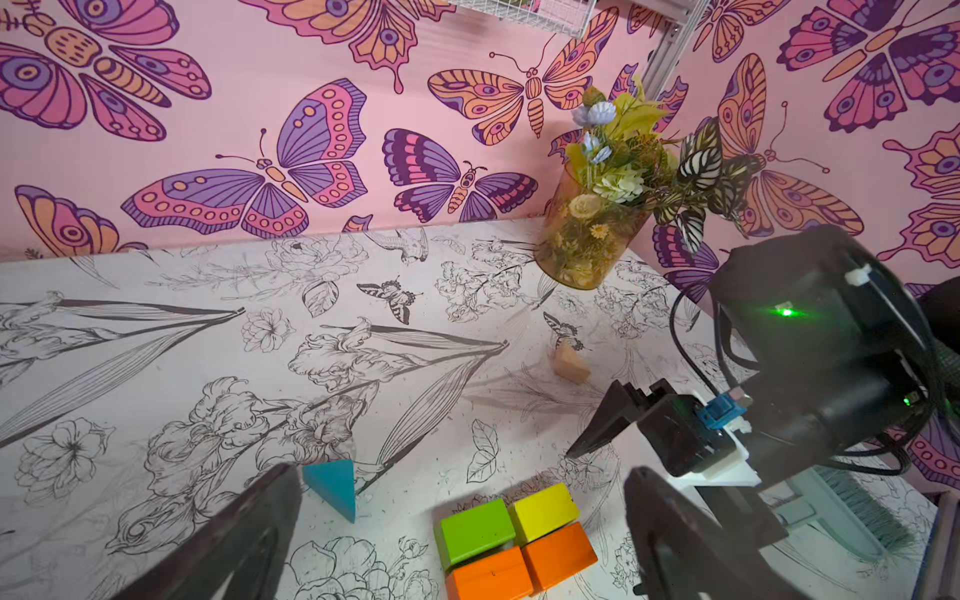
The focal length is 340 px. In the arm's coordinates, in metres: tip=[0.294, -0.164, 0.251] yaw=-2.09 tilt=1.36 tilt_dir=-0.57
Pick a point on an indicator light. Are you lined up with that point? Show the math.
Indicator light: at (785, 312)
Spot straight below the gripper: below the image
Error right in the image ≈ 0.189 m
Error up in the image ≈ 0.103 m
Image right, in the arm's axes = (cos(yaw), sin(yaw)) = (cos(-2.09), sin(-2.09)) = (-0.496, -0.868)
Image up, in the arm's axes = (-sin(yaw), cos(yaw)) = (0.868, -0.496)
Move = error right × image right + error up × image up = 0.189 × (-0.496, -0.868) + 0.103 × (0.868, -0.496) = (-0.004, -0.215) m
Target = tip + move = (0.294, -0.164) + (-0.004, -0.215) = (0.290, -0.379) m
Length of the move = √((-0.004)² + (-0.215)²) = 0.215 m
Lined up (within 0.02 m)? 0.215 ≥ 0.02, so no
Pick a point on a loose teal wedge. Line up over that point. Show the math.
Loose teal wedge: at (331, 485)
Spot straight below the gripper: below the image
Error right in the image ≈ -0.061 m
Error up in the image ≈ 0.081 m
Image right, in the arm's axes = (cos(yaw), sin(yaw)) = (cos(-2.09), sin(-2.09)) = (-0.496, -0.868)
Image up, in the arm's axes = (-sin(yaw), cos(yaw)) = (0.868, -0.496)
Move = error right × image right + error up × image up = -0.061 × (-0.496, -0.868) + 0.081 × (0.868, -0.496) = (0.101, 0.013) m
Target = tip + move = (0.294, -0.164) + (0.101, 0.013) = (0.395, -0.151) m
Length of the move = √(0.101² + 0.013²) = 0.102 m
Lined up already (within 0.02 m)? 0.102 ≥ 0.02, so no
